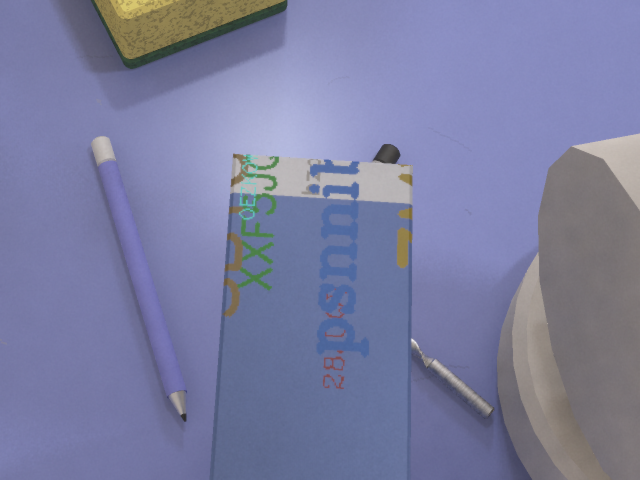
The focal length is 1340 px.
So which is further, the point at <267, 315> or the pen at <140, 275>?
=> pen at <140, 275>
Quick one: depth of the point at <494, 230> (millimetres)? Digits only.
=> 491
Determine whether the point at <246, 473> is positioned at a distance of less than 100mm from the camera.
=> no
hey which is further back, the point at <578, 314> or the point at <391, 328>
=> point at <578, 314>
